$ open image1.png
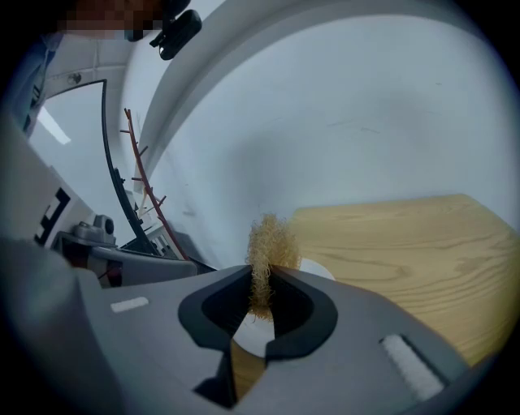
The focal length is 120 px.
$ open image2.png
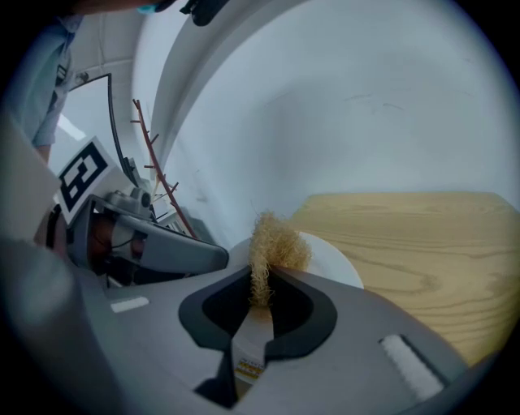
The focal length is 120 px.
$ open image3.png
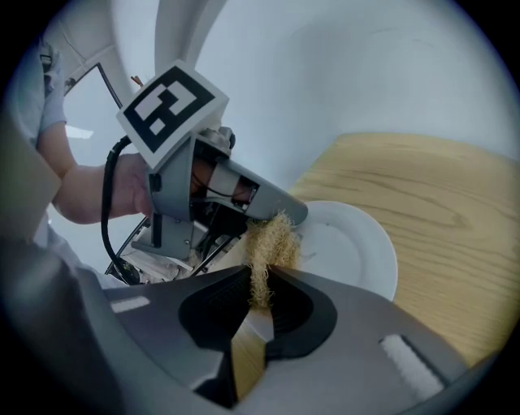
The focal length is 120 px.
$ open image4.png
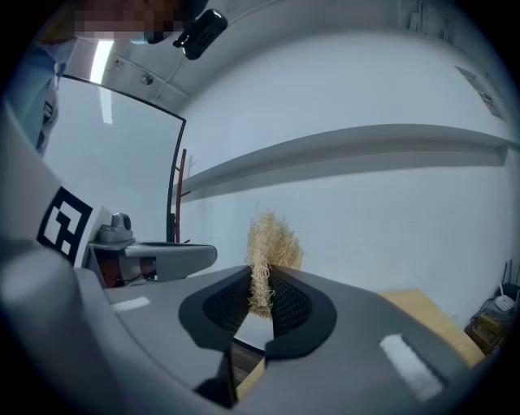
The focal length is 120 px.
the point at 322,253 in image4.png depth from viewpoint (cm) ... 52.4
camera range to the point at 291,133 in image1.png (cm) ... 32.6
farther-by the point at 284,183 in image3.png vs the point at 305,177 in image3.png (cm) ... 45.5
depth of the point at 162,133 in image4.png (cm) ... 48.9
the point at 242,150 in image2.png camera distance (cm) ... 44.8
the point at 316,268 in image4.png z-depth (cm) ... 52.6
